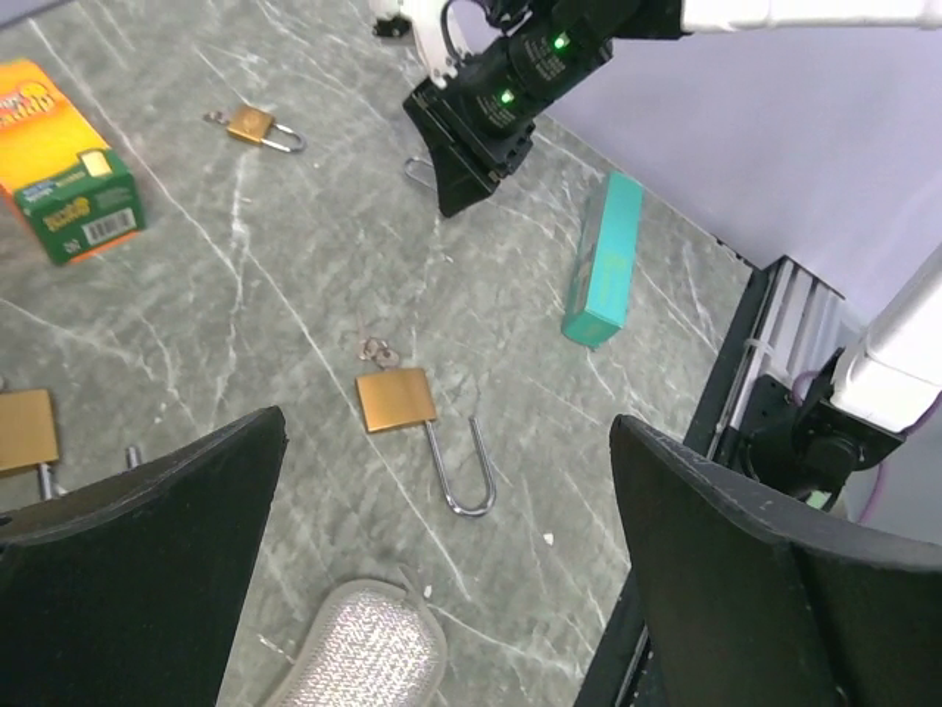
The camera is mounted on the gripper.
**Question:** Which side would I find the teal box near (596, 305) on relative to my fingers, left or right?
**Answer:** right

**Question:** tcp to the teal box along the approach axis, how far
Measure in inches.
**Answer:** 11.1

